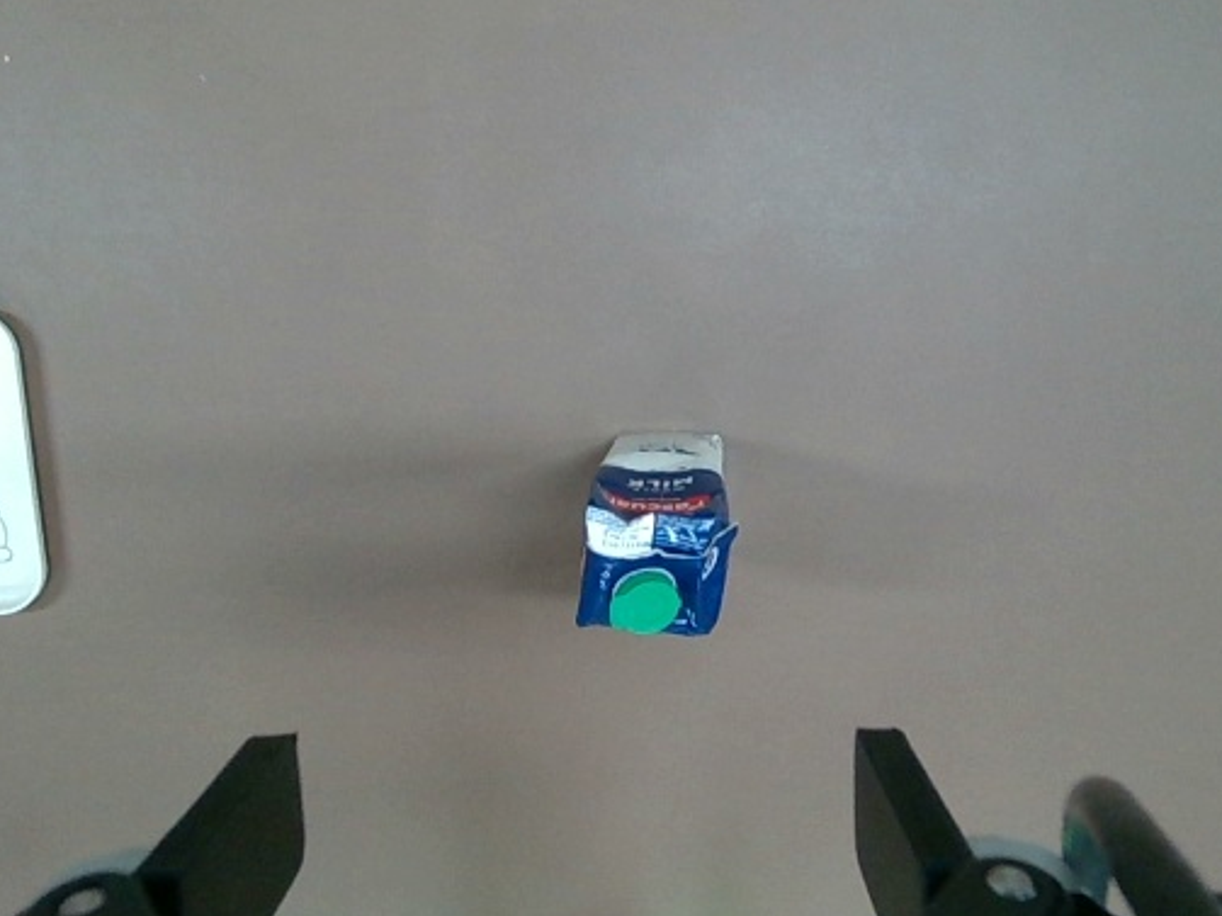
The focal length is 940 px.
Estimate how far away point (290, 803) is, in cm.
14.7
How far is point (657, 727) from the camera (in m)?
0.671
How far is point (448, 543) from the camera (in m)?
0.659
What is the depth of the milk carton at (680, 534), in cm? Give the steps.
Real size ~ 7.2 cm
Endpoints: (587, 527), (733, 538)
Size in the image = sqrt((733 - 587)**2 + (538 - 527)**2) = 146 px
Distance from the camera = focal length * real size / size in the image = 940 * 7.2 / 146 = 46.4 cm
